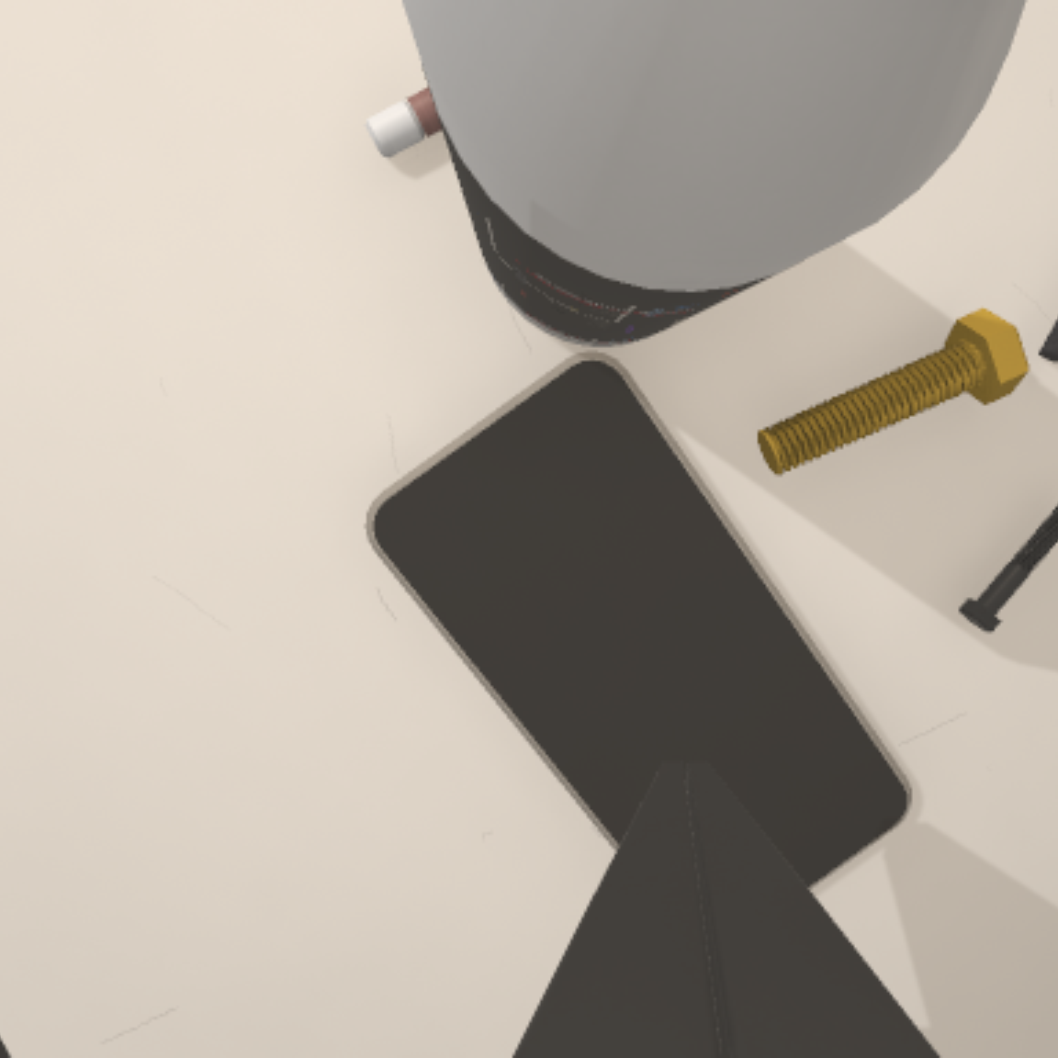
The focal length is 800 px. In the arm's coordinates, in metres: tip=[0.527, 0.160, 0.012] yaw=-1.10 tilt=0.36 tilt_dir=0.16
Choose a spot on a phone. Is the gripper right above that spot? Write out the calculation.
Phone: pixel (632, 618)
Where the gripper would land: (629, 651)
Error right in the image ≈ 0.001 m
Error up in the image ≈ 0.008 m
Image right, in the arm's axes = (cos(yaw), sin(yaw)) = (cos(-1.10), sin(-1.10)) = (0.454, -0.891)
Image up, in the arm's axes = (-sin(yaw), cos(yaw)) = (0.891, 0.454)
Move = error right * image right + error up * image up = 0.001 * (0.454, -0.891) + 0.008 * (0.891, 0.454) = (0.008, 0.003) m
Target = tip + move = (0.527, 0.160) + (0.008, 0.003) = (0.535, 0.163) m
Distance to move = sqrt(0.008^2 + 0.003^2) = 0.009 m
Lined up (within 0.02 m)? 0.009 < 0.02, so yes
